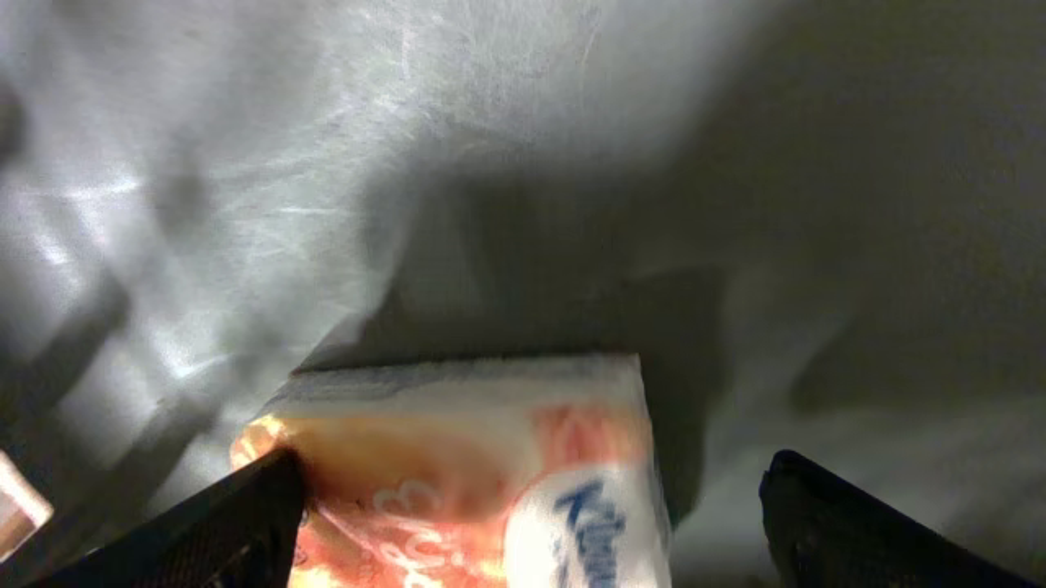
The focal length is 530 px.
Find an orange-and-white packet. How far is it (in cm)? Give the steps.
Pixel: (478, 459)
Edges: (307, 481), (655, 470)
Apparent size = sqrt((655 - 307)^2 + (481 - 470)^2) = 348 px
Actual size ≈ 5.9 cm
Distance from the camera = focal length * actual size / apparent size = 530 * 5.9 / 348 = 9.0 cm
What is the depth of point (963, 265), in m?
0.091
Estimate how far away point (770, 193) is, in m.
0.088
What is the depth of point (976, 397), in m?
0.103
